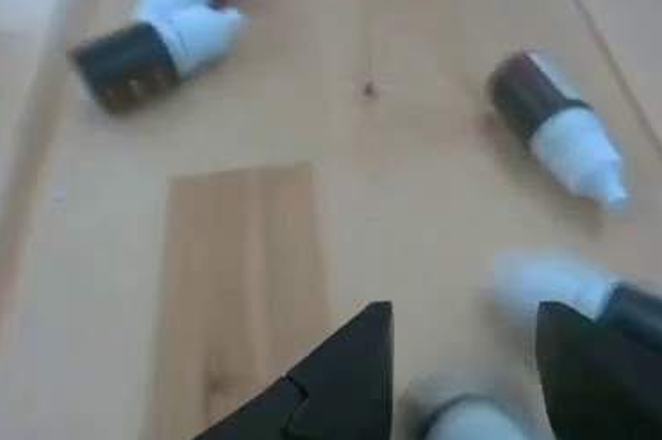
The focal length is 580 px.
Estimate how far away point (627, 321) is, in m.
0.109
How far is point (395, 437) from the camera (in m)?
0.115
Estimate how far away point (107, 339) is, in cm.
12.7
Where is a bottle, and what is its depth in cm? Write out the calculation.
Pixel: (548, 116)
Edge pixels: (502, 65), (625, 201)
Apparent size = √((625 - 502)² + (201 - 65)²) = 183 px
Actual size ≈ 4.8 cm
Distance = focal length · actual size / apparent size = 580 · 4.8 / 183 = 15.2 cm
